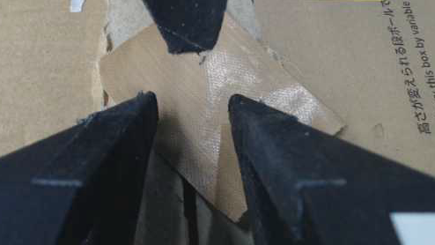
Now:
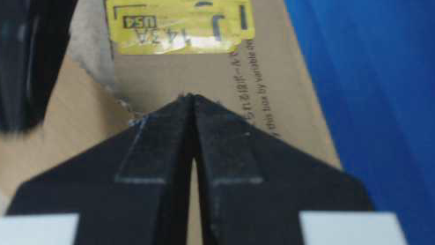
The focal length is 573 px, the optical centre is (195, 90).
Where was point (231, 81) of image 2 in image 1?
[385, 32]
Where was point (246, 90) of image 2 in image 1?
[401, 43]
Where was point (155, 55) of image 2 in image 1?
out of view
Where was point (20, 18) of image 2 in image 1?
moved
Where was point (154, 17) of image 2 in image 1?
out of view
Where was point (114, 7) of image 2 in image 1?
out of view
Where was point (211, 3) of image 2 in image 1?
out of view
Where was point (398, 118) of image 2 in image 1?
out of view
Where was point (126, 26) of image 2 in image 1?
out of view
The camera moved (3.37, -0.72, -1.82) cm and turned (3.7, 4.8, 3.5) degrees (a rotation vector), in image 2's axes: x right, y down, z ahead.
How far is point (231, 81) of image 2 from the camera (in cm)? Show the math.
Same point in image 1: (385, 32)
Lens distortion: small
Without the rotation = (385, 32) rotated by (-3.7, -4.8, -3.5) degrees = (330, 60)
Disparity in x = 330 − 231 = 99 px
Pixels from centre = 330 − 195 = 135 px
Depth = (focal length × move right − pixels from centre × move ahead) ÷ disparity = (573 × 3.37 − 135 × (-1.82)) ÷ 99 = (1931.01 − (-245.7)) ÷ 99 = 2176.71 ÷ 99 = 22.0 cm
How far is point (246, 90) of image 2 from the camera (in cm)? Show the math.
Same point in image 1: (401, 43)
Lens distortion: small
Without the rotation = (401, 43) rotated by (-3.7, -4.8, -3.5) degrees = (346, 70)
Disparity in x = 346 − 246 = 100 px
Pixels from centre = 346 − 195 = 151 px
Depth = (focal length × move right − pixels from centre × move ahead) ÷ disparity = (573 × 3.37 − 151 × (-1.82)) ÷ 100 = (1931.01 − (-274.82)) ÷ 100 = 2205.83 ÷ 100 = 22.1 cm
